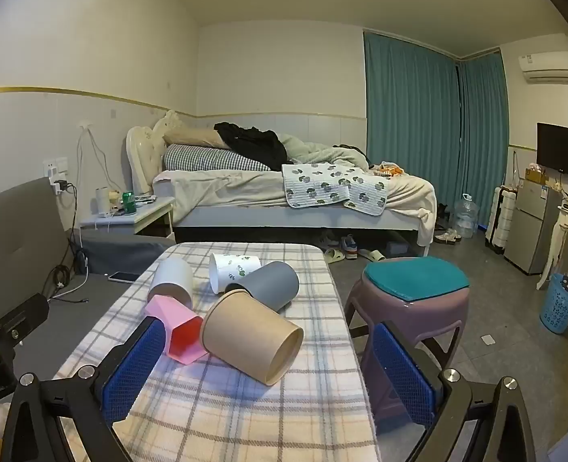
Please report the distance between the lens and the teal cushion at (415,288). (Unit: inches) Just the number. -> 20.4
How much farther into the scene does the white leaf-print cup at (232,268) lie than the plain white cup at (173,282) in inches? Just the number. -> 3.1
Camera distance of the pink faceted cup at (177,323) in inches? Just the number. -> 9.7
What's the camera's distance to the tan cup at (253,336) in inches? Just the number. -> 9.0
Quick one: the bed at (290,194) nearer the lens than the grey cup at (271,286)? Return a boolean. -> False
